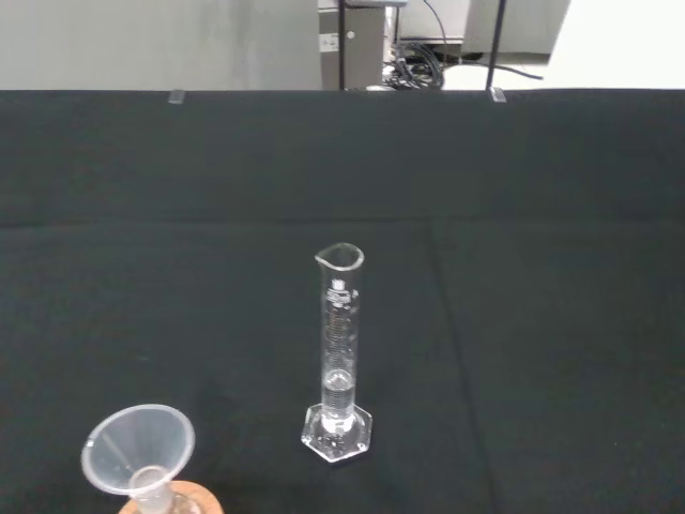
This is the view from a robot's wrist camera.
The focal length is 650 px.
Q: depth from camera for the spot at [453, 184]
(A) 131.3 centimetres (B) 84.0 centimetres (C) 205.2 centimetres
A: B
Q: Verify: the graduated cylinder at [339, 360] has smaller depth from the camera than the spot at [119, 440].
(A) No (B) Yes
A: A
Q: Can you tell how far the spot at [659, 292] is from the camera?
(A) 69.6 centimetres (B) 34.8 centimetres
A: A
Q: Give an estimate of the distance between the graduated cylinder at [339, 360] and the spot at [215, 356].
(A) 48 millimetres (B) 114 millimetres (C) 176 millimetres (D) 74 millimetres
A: C
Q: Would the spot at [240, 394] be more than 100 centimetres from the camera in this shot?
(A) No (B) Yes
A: A
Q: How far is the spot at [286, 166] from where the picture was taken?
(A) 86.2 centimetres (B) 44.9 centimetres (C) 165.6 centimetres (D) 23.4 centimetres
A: A
